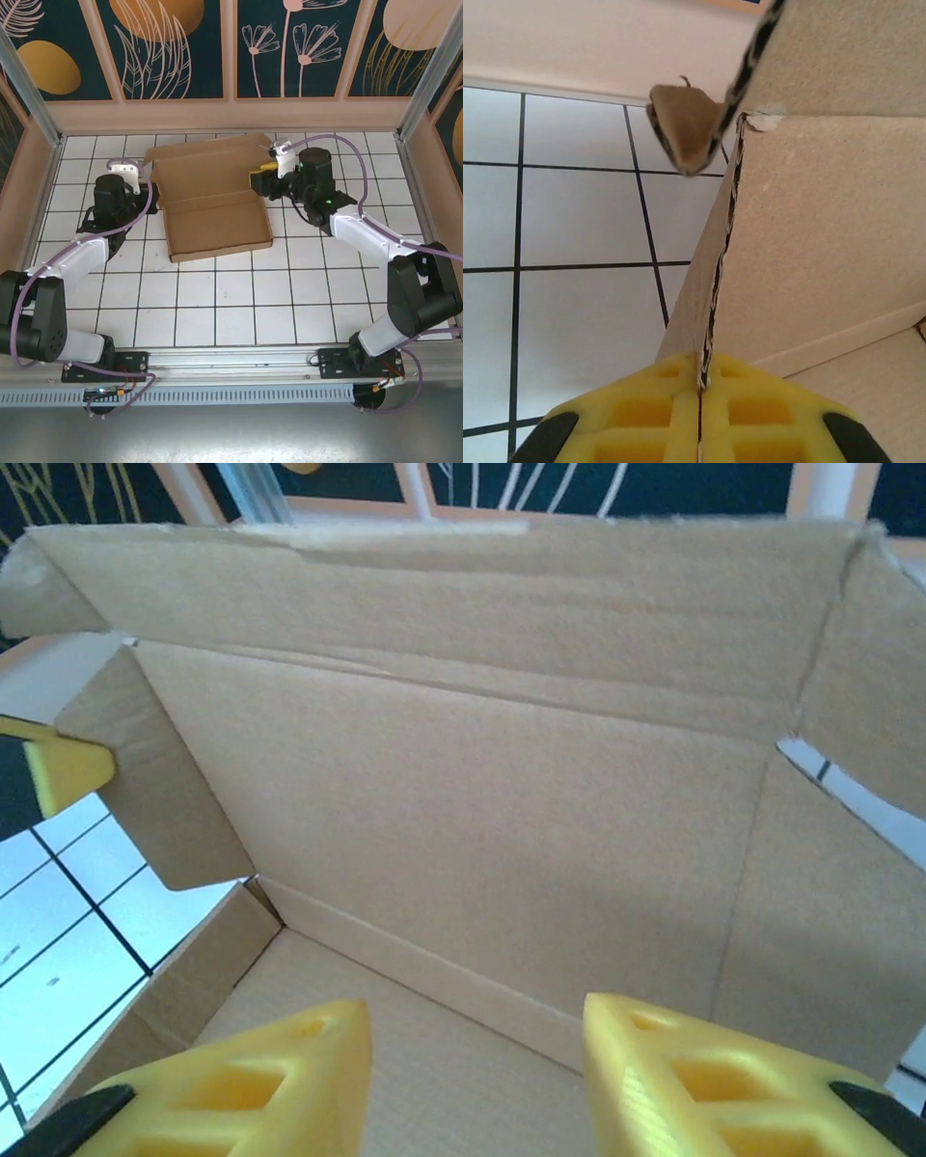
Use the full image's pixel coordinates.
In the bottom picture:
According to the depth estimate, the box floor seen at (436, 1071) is 30.0 centimeters from the camera.
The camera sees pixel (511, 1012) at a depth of 27.5 centimeters.
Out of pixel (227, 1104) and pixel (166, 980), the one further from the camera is pixel (166, 980).
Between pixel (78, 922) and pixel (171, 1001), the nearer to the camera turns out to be pixel (171, 1001).
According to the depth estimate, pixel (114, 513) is 58.9 centimeters from the camera.
